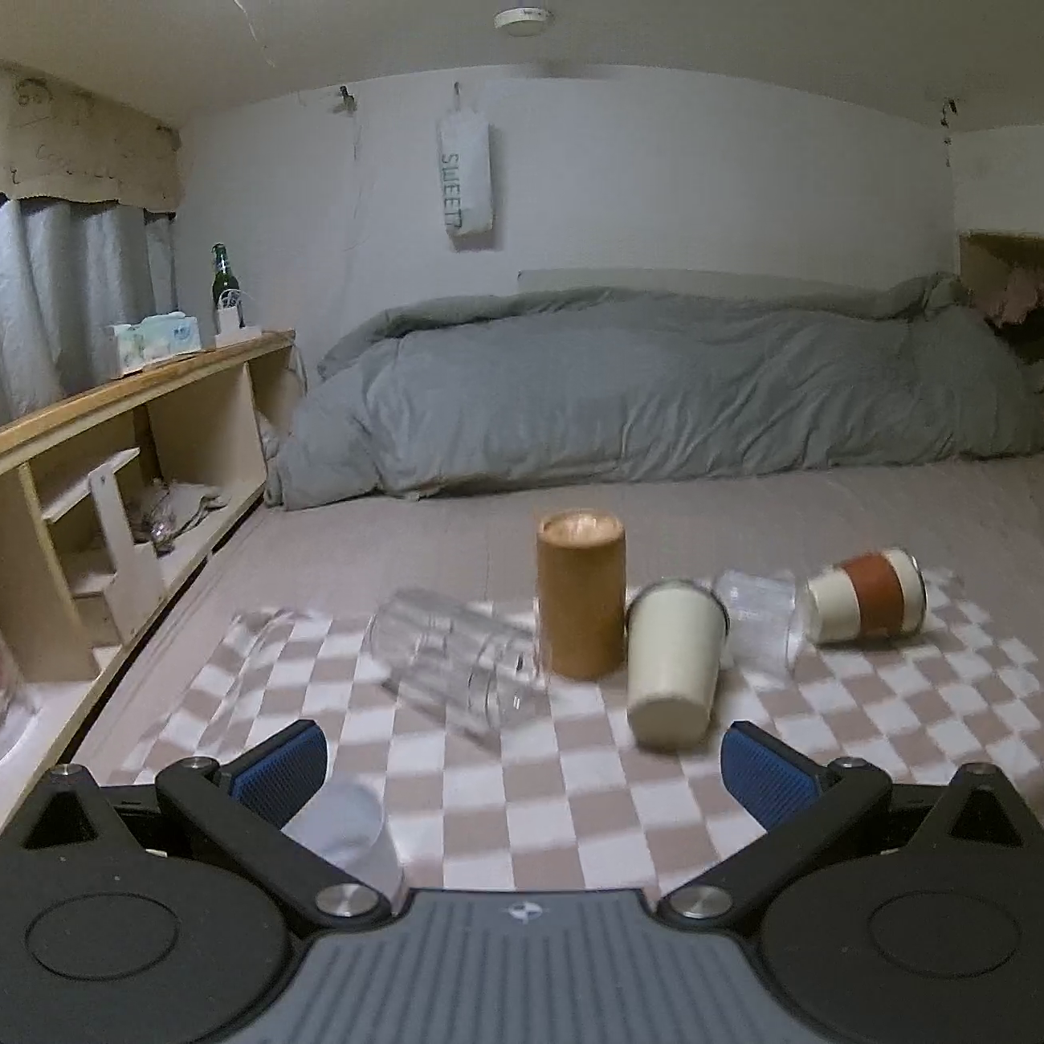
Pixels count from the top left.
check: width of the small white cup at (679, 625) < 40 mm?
no
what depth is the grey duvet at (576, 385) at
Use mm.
1102
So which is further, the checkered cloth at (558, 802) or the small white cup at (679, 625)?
small white cup
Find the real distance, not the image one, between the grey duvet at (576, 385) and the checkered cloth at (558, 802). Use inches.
35.8
